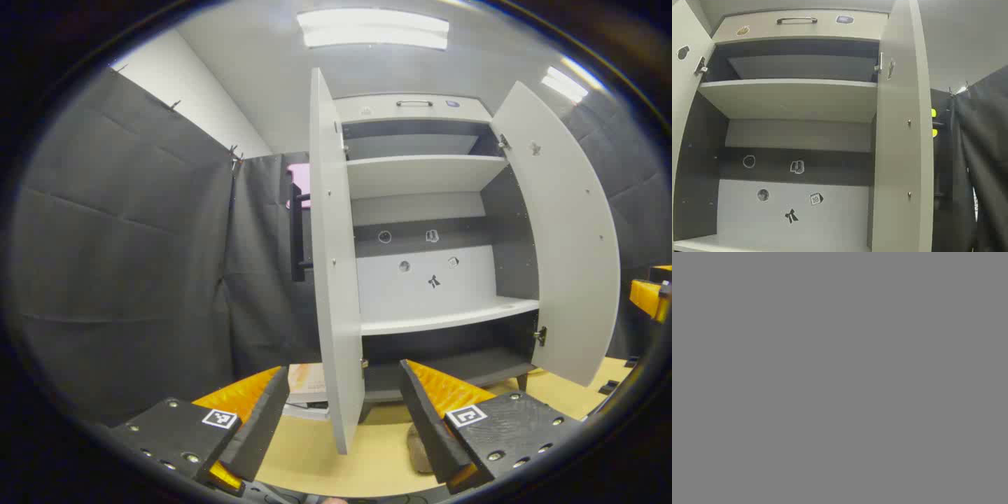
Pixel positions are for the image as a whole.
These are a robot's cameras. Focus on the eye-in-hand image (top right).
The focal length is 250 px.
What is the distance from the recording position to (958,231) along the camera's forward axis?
101.1 cm

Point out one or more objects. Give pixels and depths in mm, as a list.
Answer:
- open shoe cabinet (793, 133): 817 mm

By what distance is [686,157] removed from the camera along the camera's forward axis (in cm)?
53.8

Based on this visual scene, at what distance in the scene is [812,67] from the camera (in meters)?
0.80

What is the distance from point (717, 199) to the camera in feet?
2.34

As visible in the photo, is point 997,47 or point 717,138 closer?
point 717,138

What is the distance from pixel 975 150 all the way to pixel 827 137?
0.83 m

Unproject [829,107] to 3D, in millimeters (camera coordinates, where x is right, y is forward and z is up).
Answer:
(-33, 738, 63)

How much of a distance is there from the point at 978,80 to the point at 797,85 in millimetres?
1156

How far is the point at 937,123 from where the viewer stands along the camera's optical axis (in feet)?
4.55

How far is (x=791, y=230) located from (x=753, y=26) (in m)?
0.72

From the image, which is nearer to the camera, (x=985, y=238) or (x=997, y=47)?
(x=985, y=238)

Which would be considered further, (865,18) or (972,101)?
(972,101)

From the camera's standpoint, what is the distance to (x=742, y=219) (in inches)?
27.26

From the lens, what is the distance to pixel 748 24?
671 millimetres

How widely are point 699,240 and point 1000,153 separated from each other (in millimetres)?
1235

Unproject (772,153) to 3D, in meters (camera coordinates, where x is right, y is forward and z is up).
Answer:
(-0.223, 0.786, -0.094)

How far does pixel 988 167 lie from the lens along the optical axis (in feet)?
3.35
